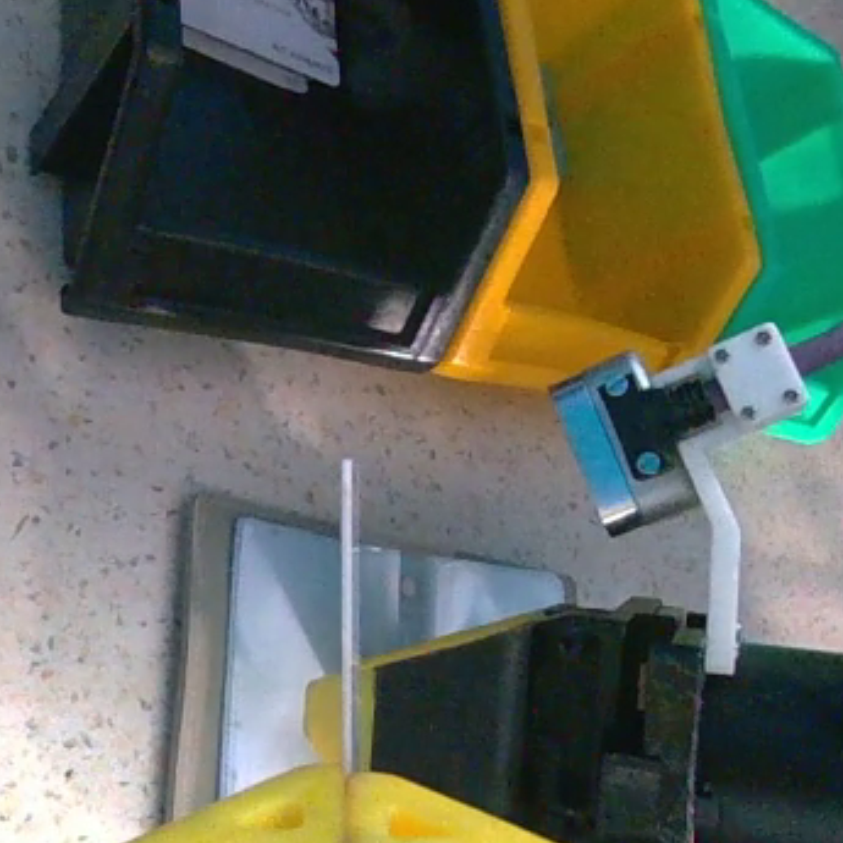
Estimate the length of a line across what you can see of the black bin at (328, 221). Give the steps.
Physical span ≈ 13.5 cm
Edge pixels: (35, 130), (519, 130)
Span in pixels = 519 − 35 = 484 px
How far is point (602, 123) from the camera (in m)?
0.398
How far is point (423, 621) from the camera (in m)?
0.307
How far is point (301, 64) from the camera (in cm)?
32.7
